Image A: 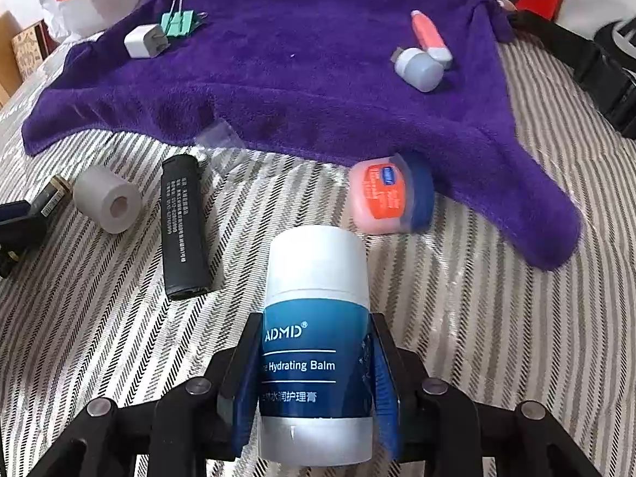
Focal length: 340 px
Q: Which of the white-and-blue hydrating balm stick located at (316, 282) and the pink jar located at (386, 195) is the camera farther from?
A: pink jar
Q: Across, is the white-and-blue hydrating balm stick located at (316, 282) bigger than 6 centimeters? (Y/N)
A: N
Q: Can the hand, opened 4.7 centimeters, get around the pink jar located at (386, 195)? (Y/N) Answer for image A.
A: Y
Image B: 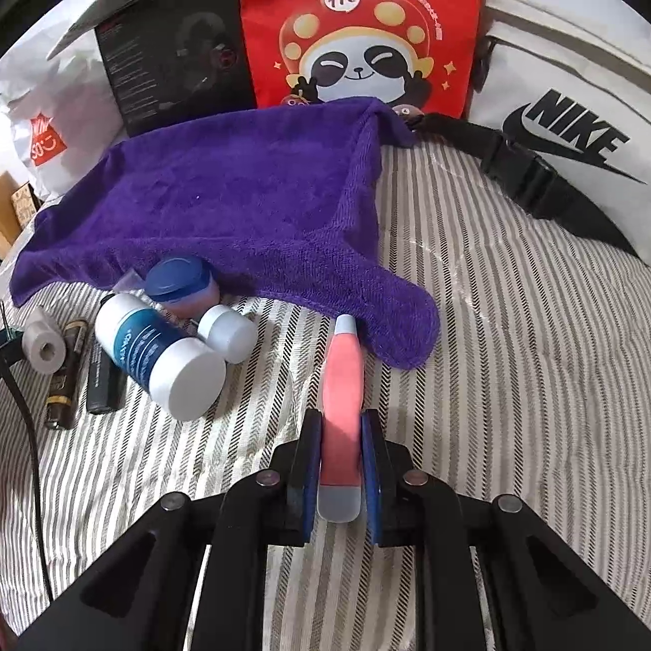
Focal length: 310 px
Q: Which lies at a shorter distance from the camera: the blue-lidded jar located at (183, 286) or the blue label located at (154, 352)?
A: blue label
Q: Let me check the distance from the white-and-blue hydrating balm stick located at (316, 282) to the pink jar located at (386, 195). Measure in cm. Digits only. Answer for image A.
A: 5.6
